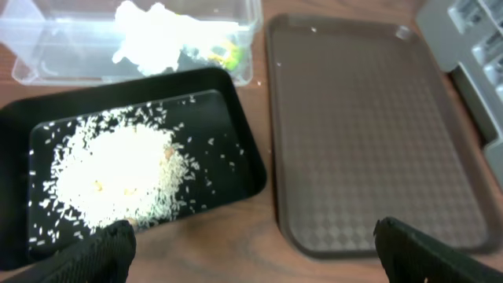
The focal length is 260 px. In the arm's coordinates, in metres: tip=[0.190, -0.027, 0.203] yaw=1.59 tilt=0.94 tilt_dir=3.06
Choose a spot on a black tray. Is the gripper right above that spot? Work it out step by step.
Black tray: at (212, 117)
Going straight down, the gripper lands at: (224, 258)
Gap right in the picture ≈ -0.028 m
Gap up in the picture ≈ 0.181 m
Picture right, in the arm's axes = (cos(yaw), sin(yaw)) = (cos(1.59), sin(1.59)) = (-0.019, 1.000)
Picture up, in the arm's axes = (-sin(yaw), cos(yaw)) = (-1.000, -0.019)
Move = gap right * picture right + gap up * picture up = -0.028 * (-0.019, 1.000) + 0.181 * (-1.000, -0.019) = (-0.180, -0.031) m
Goal = tip + move = (0.190, -0.027) + (-0.180, -0.031) = (0.010, -0.058) m
Length of the move = sqrt((-0.180)^2 + (-0.031)^2) = 0.183 m
Lined up (within 0.02 m)? 0.183 >= 0.02, so no
